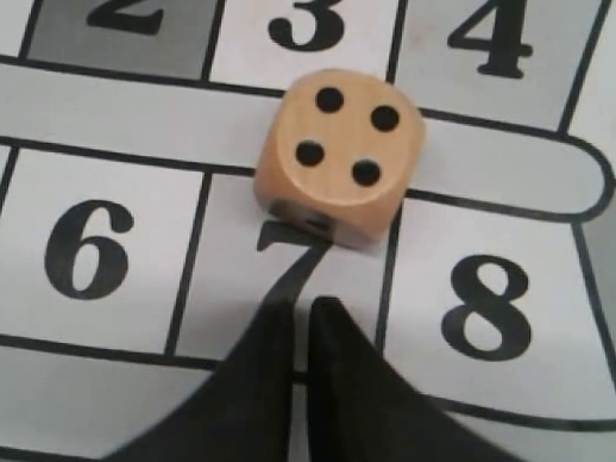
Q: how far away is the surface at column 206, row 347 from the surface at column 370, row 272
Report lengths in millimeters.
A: 41 mm or so.
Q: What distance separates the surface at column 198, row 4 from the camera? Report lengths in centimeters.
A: About 14.7 cm.
